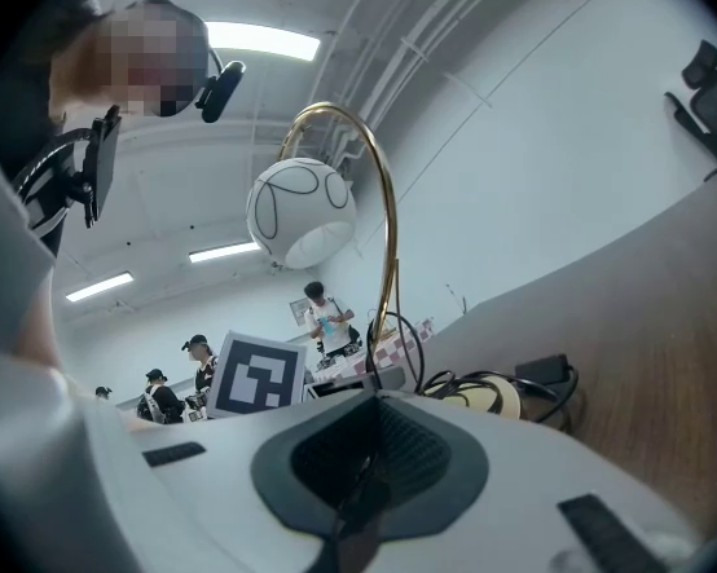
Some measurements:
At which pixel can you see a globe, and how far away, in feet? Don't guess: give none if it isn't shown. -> 300,211, 0.6 feet
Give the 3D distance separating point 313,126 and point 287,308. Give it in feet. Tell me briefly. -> From point 313,126 to point 287,308 it is 10.8 feet.
